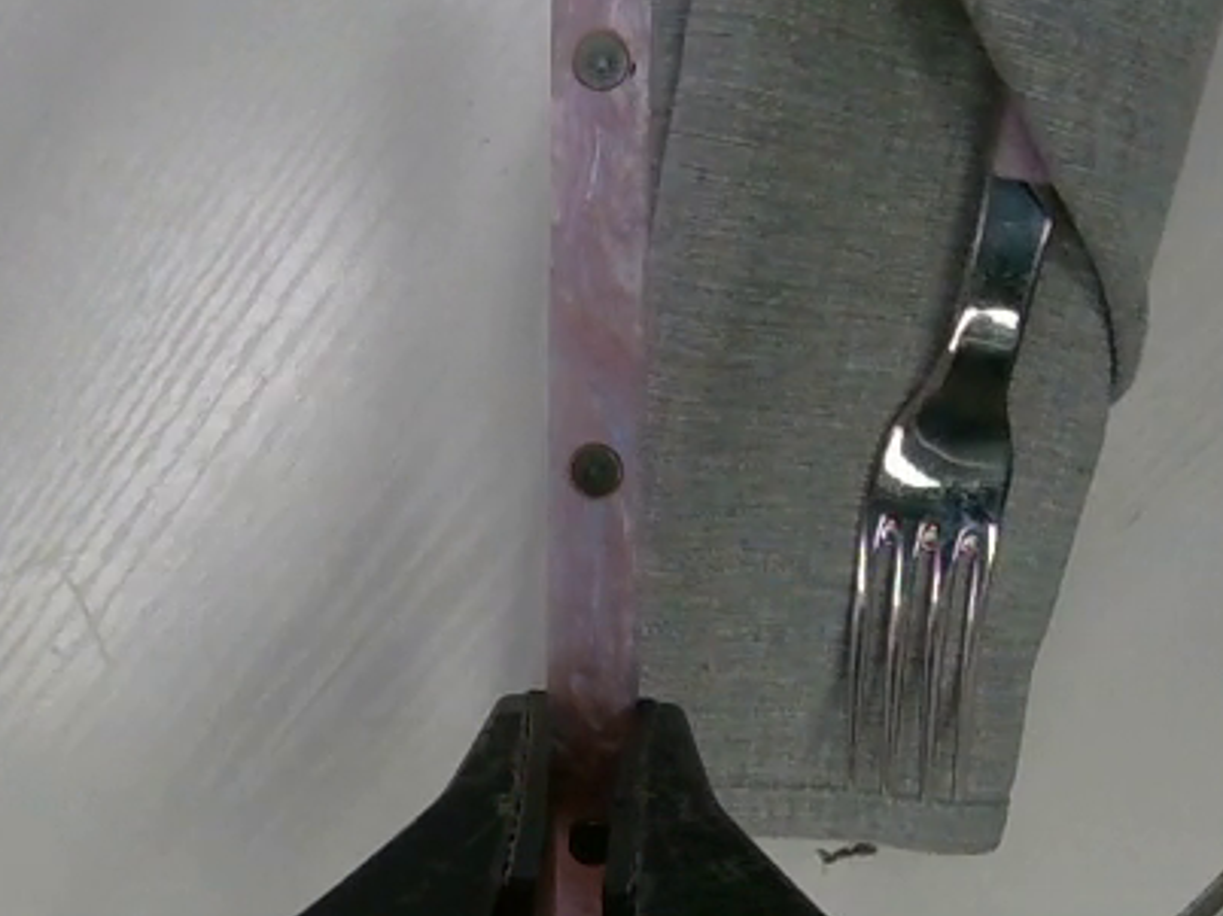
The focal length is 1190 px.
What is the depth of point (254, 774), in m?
0.22
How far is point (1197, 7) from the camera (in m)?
0.17
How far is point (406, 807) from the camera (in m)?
0.23
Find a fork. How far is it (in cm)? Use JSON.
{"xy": [935, 494], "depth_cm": 20.2}
